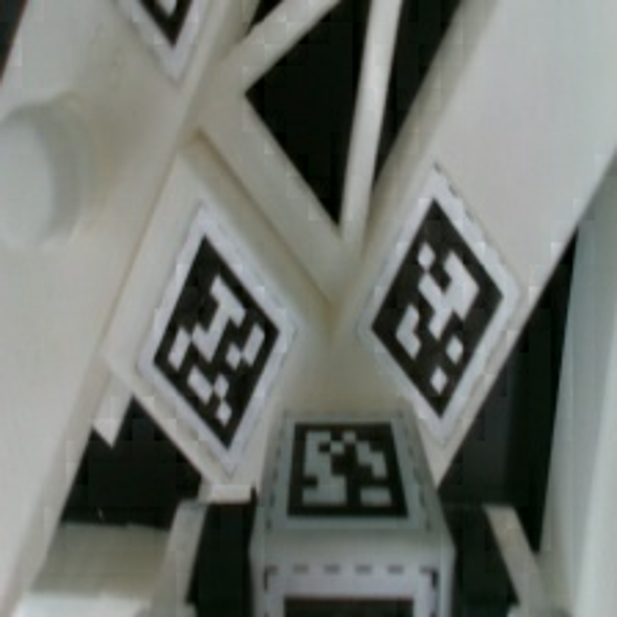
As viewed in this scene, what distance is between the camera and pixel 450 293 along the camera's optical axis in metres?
0.093

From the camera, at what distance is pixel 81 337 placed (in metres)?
0.093

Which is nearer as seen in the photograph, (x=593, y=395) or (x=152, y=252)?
(x=152, y=252)

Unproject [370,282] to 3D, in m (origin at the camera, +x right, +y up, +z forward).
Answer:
(0.012, 0.003, 0.093)

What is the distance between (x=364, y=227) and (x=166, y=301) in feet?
0.148

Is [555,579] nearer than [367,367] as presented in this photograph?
No

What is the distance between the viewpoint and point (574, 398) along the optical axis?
0.187m

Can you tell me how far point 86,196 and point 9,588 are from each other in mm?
61

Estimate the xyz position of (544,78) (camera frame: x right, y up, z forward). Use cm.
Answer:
(4.6, 2.5, 8.6)

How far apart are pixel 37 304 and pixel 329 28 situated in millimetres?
121

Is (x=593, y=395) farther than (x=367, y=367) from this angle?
Yes

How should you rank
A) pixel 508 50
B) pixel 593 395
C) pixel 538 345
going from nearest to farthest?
pixel 508 50
pixel 593 395
pixel 538 345

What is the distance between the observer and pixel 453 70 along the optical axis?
0.094m

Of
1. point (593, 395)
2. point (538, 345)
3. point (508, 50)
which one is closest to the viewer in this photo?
point (508, 50)

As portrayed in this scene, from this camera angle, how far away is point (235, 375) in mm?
95

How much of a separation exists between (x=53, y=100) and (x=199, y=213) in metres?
0.028

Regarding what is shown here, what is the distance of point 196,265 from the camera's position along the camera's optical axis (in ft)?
0.300

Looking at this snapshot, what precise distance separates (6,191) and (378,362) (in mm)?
71

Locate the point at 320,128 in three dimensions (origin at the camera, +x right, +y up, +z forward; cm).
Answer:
(0.3, 4.1, 18.0)

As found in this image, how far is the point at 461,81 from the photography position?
0.087m

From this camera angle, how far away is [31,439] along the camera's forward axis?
0.316ft

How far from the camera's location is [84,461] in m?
0.208
